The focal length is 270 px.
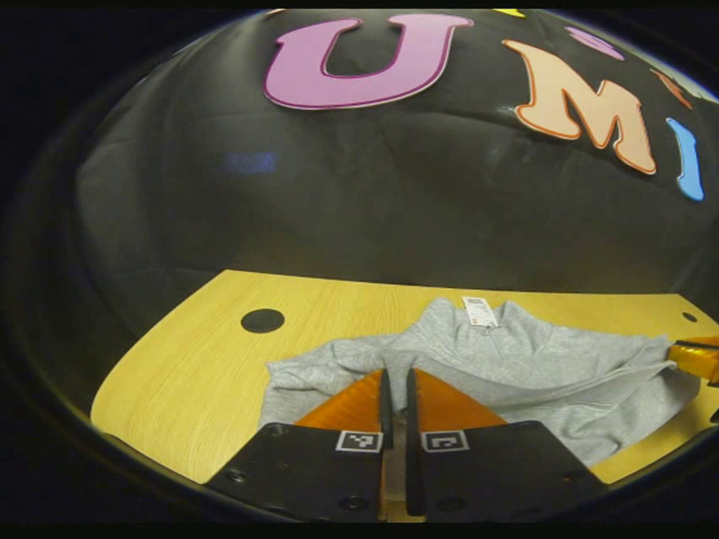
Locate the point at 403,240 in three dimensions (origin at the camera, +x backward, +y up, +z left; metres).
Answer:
(-0.375, 0.047, -0.062)

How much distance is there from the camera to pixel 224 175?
0.33 meters

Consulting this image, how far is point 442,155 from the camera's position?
30.6 centimetres

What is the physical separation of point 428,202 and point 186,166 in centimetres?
37.2

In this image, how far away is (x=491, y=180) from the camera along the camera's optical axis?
0.32 metres

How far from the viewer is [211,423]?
173 mm

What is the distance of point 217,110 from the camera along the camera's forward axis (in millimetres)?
279

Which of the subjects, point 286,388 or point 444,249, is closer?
point 286,388

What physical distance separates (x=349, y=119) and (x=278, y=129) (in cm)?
9.6

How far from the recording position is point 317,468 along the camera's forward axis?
52 millimetres

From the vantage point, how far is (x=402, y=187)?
0.34 meters

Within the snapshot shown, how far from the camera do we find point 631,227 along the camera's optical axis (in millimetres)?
311

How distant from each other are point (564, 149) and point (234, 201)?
504 millimetres

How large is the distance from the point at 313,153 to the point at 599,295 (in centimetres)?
61.9

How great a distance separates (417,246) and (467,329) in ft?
0.51

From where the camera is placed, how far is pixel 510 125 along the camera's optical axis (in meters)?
0.27

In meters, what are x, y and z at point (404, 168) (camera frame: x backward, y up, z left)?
(-0.322, 0.149, -0.054)

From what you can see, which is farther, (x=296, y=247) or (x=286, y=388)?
(x=296, y=247)

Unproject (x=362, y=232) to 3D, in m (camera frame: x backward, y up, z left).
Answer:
(-0.374, 0.058, -0.003)

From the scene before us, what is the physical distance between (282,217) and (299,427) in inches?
13.35
